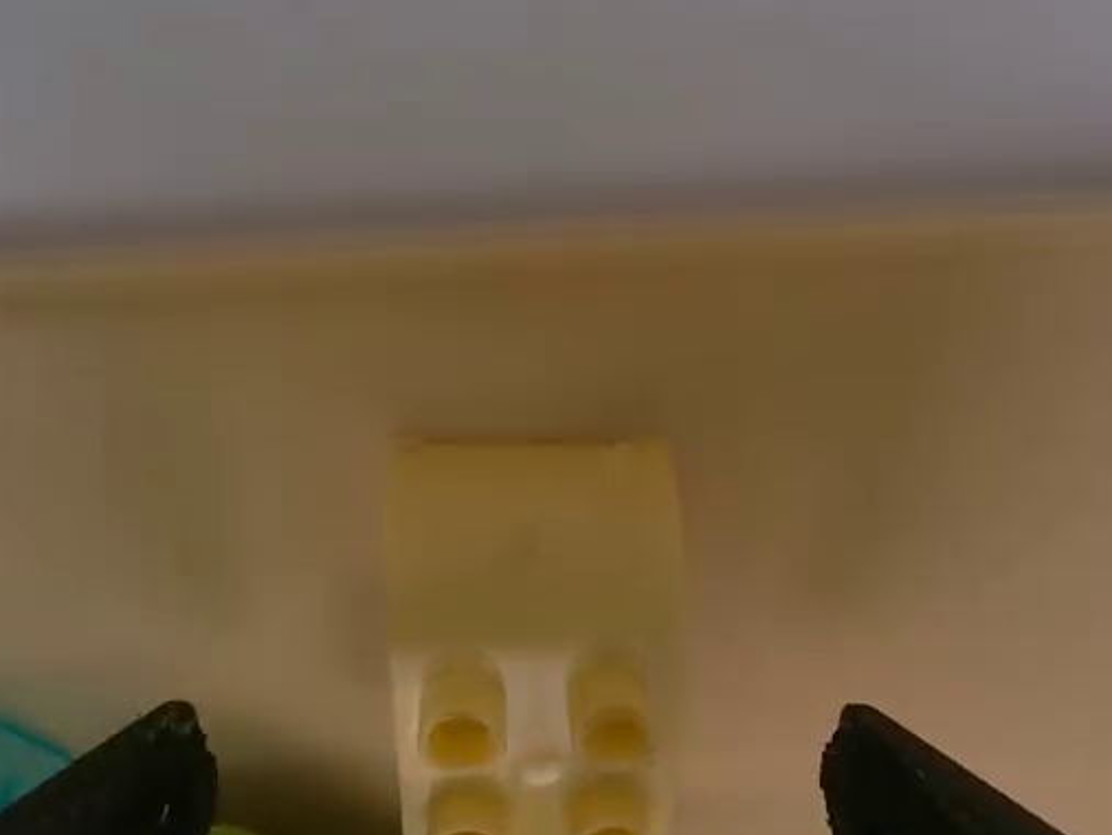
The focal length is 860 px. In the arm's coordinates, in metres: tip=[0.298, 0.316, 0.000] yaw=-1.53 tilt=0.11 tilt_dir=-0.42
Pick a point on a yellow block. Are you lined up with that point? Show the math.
Yellow block: pixel (537, 546)
Spot straight below the gripper: (515, 752)
Gap right in the picture ≈ 0.003 m
Gap up in the picture ≈ 0.022 m
Picture right, in the arm's axes = (cos(yaw), sin(yaw)) = (cos(-1.53), sin(-1.53)) = (0.041, -0.999)
Picture up, in the arm's axes = (-sin(yaw), cos(yaw)) = (0.999, 0.041)
Move = gap right · picture right + gap up · picture up = 0.003 · (0.041, -0.999) + 0.022 · (0.999, 0.041) = (0.022, -0.002) m
Target = tip + move = (0.298, 0.316) + (0.022, -0.002) = (0.320, 0.314) m
Distance to move = √(0.022² + (-0.002)²) = 0.022 m
Lined up (within 0.02 m)? 0.022 ≥ 0.02, so no
